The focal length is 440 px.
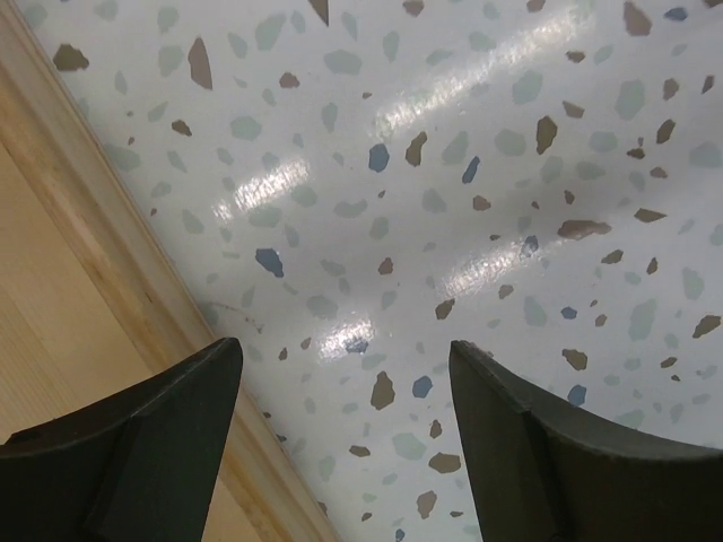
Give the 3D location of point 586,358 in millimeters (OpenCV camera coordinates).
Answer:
(138, 53, 277)

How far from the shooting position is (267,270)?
0.882 ft

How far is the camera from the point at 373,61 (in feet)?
0.798

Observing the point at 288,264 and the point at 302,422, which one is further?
the point at 302,422

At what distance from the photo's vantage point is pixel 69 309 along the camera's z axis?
0.267 meters

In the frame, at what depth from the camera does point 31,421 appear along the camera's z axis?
0.931 feet

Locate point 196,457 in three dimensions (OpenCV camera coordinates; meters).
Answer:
(-0.043, 0.045, 0.108)

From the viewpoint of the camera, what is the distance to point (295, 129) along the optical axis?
25.1 centimetres

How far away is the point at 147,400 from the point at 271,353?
0.192m

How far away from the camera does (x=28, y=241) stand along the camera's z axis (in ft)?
0.846

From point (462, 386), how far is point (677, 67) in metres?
0.234

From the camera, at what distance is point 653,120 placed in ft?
0.811

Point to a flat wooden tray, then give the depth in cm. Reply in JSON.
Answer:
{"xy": [68, 282], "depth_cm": 26.3}

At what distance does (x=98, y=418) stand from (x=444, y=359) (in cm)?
22.3

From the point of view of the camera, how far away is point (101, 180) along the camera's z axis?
9.35 inches

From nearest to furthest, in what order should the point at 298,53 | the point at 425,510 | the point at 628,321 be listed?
1. the point at 298,53
2. the point at 628,321
3. the point at 425,510

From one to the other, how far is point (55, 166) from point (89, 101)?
0.063 meters

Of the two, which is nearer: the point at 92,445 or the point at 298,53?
the point at 92,445
